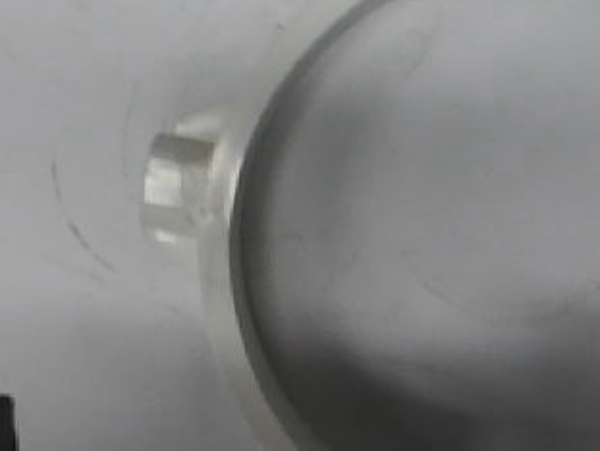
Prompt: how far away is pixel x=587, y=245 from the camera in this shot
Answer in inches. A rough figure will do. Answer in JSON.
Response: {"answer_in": 7}

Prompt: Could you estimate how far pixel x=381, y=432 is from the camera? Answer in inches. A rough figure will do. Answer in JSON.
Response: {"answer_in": 7}

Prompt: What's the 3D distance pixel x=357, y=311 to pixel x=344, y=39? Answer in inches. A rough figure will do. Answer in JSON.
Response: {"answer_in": 2}

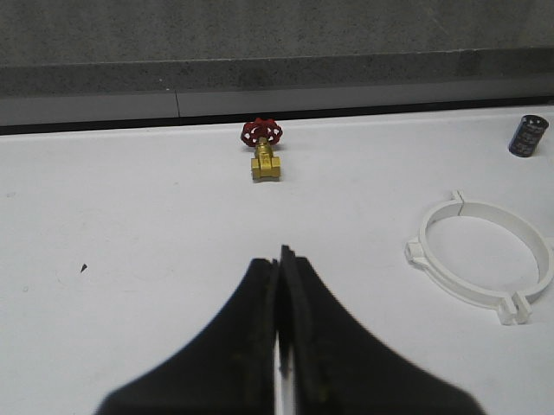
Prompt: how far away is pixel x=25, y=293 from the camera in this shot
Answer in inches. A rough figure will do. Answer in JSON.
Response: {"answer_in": 15}

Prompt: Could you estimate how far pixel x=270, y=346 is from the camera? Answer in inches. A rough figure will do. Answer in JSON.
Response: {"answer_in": 3}

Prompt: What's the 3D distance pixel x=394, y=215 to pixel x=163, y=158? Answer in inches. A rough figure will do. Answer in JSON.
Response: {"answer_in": 11}

